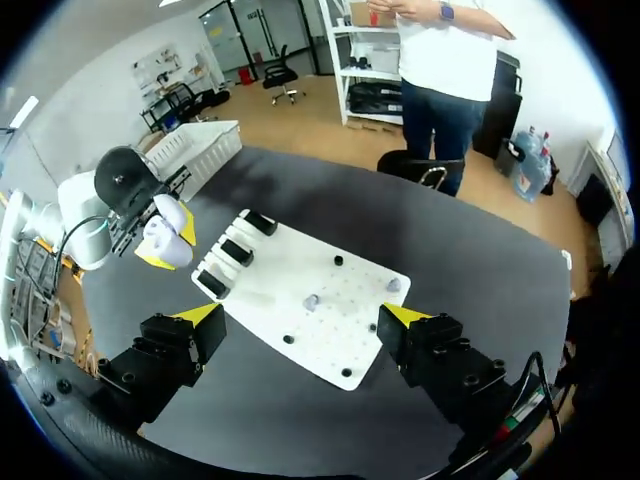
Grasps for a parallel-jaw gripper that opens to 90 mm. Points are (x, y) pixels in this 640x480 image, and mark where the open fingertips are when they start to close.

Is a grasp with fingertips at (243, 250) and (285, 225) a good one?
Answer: No

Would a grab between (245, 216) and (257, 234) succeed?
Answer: No

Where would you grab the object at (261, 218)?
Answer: [[254, 236], [270, 216]]

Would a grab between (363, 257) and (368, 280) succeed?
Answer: No

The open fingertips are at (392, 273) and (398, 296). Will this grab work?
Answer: Yes

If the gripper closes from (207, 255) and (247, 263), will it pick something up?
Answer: No

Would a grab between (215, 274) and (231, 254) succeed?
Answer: No

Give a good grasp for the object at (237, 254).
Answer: [[231, 267], [248, 245]]

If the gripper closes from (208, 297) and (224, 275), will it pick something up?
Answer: Yes

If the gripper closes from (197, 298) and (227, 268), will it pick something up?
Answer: Yes

